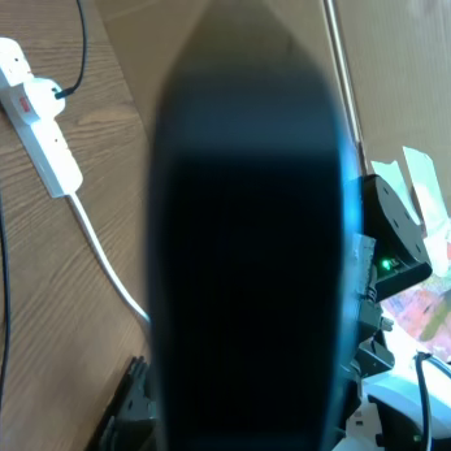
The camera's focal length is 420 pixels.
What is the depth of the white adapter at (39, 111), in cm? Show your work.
Actual size ≈ 6.8 cm
Opposite edges: (14, 125), (62, 99)
Apparent size = √((62 - 14)² + (125 - 99)²) = 55 px
Distance from the camera = focal length · actual size / apparent size = 420 · 6.8 / 55 = 51.9 cm
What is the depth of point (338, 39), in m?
0.824
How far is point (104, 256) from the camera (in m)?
0.668
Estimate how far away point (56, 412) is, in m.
0.502
